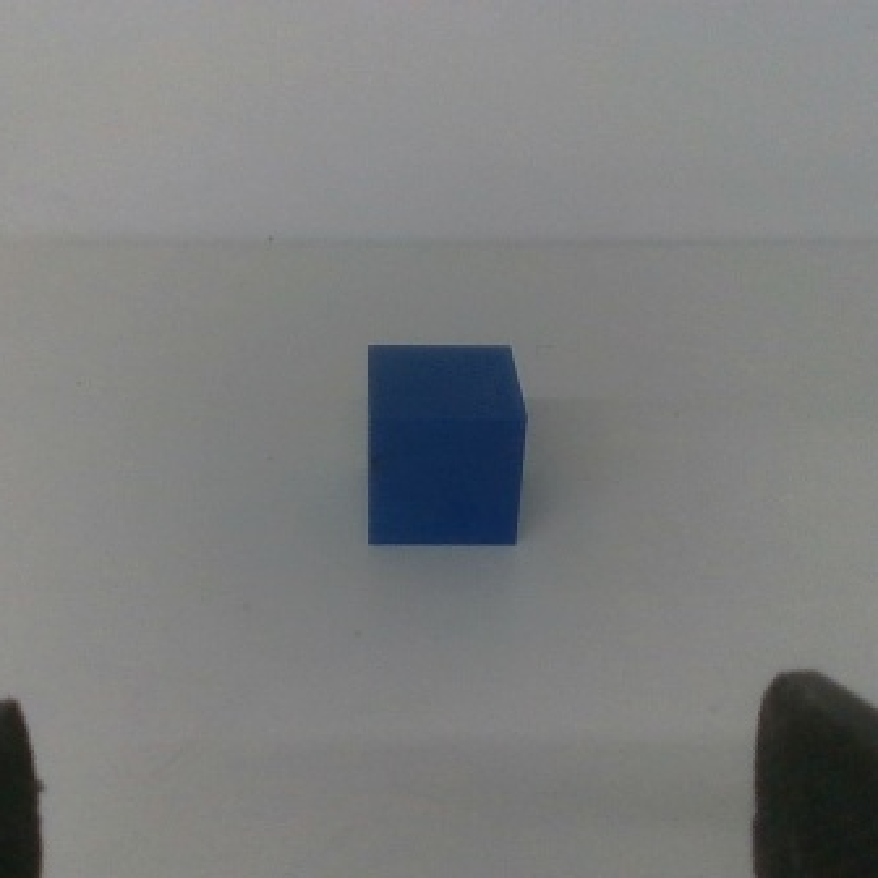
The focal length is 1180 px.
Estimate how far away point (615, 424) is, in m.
0.470
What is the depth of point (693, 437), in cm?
46.3
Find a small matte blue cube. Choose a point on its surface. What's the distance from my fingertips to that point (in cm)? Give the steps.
Where the fingertips would meet: at (407, 779), depth: about 11.9 cm
Small matte blue cube: at (445, 445), depth: about 37.1 cm
Ahead = object depth - fingertip depth = 37.1 - 11.9 = 25.2 cm
Right of the fingertips: about 2.0 cm
Down from the fingertips: about -3.9 cm
Distance = sqrt(ahead^2 + right^2 + down^2) = sqrt(25.2^2 + 2.0^2 + (-3.9)^2) = 25.6 cm
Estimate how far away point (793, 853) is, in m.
0.109
